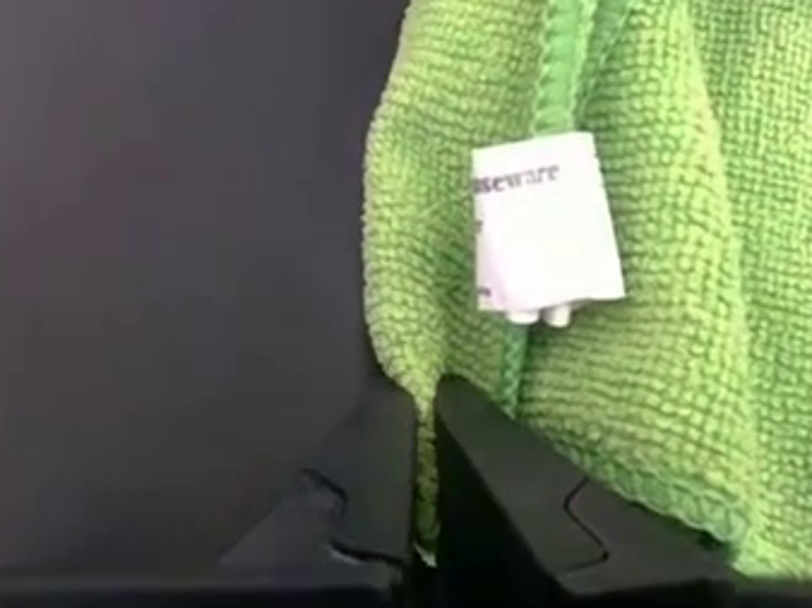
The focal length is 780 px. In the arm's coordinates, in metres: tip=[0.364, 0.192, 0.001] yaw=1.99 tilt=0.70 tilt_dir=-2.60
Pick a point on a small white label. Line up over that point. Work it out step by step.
Small white label: pixel (544, 231)
Going straight down, the gripper lands at: (429, 407)
Gap right in the picture ≈ 0.015 m
Gap up in the picture ≈ 0.019 m
Picture right, in the arm's axes = (cos(yaw), sin(yaw)) = (cos(1.99), sin(1.99)) = (-0.407, 0.913)
Picture up, in the arm's axes = (-sin(yaw), cos(yaw)) = (-0.913, -0.407)
Move = gap right * picture right + gap up * picture up = 0.015 * (-0.407, 0.913) + 0.019 * (-0.913, -0.407) = (-0.023, 0.006) m
Goal = tip + move = (0.364, 0.192) + (-0.023, 0.006) = (0.341, 0.198) m
Distance to move = sqrt((-0.023)^2 + 0.006^2) = 0.024 m
Already lined up (within 0.02 m)? 0.024 >= 0.02, so no
